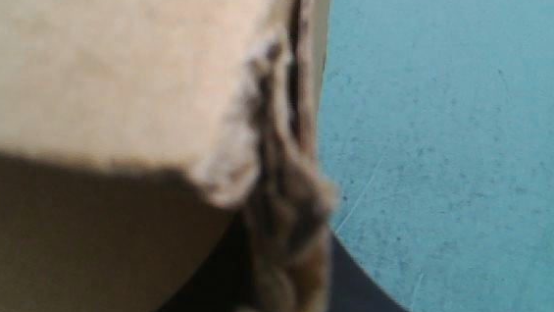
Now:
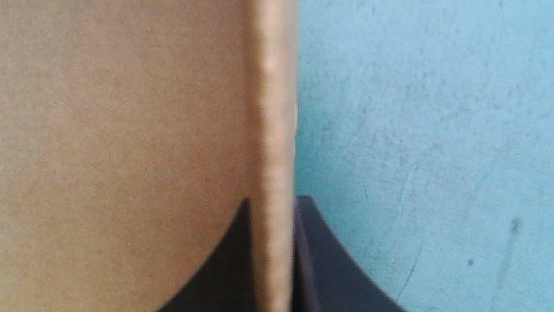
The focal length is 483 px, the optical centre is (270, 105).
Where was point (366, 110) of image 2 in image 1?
[348, 196]
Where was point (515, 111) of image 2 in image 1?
[543, 197]
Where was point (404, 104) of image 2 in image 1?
[398, 189]
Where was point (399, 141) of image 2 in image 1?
[396, 239]
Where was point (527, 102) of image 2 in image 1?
out of view
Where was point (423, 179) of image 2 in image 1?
[435, 294]
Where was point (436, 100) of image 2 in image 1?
[439, 183]
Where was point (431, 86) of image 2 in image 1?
[431, 166]
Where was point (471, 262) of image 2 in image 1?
out of view
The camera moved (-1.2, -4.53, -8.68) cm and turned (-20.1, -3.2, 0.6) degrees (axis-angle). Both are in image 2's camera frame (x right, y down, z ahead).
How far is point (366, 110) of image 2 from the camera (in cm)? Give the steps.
In image 1: (348, 196)
Lens distortion: small
Corrected for the turn = (348, 196) rotated by (20.1, 3.2, -0.6) degrees = (376, 24)
Parallax in y = 24 - 110 = -86 px
Pixels from centre = 24 - 105 = -81 px
Depth = (focal length * move down - pixels from centre * move ahead) / parallax = (483 * (-4.53) - (-81) * (-8.68)) / (-86) = (-2187.99 - 703.08) / (-86) = -2891.07 / (-86) = 33.6 cm
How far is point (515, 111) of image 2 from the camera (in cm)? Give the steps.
In image 1: (543, 197)
Lens distortion: small
Corrected for the turn = (543, 197) rotated by (20.1, 3.2, -0.6) degrees = (579, 23)
Parallax in y = 23 - 111 = -88 px
Pixels from centre = 23 - 105 = -82 px
Depth = (focal length * move down - pixels from centre * move ahead) / parallax = (483 * (-4.53) - (-82) * (-8.68)) / (-88) = (-2187.99 - 711.76) / (-88) = -2899.75 / (-88) = 33.0 cm
